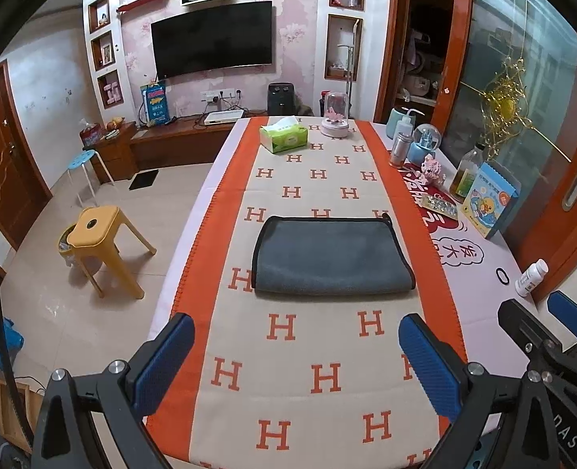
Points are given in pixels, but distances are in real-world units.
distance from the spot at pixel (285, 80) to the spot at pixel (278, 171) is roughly 173.2 centimetres
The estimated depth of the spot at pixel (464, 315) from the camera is 37.1 centimetres.
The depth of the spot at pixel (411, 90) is 143.9 centimetres.
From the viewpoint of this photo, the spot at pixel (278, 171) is 67.8 centimetres away.
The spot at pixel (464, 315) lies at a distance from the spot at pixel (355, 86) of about 207.9 centimetres.
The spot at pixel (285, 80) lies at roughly 190.3 centimetres from the camera.
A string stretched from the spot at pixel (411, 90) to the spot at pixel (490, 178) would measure 141.6 centimetres.
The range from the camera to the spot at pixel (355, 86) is 182.0 centimetres.
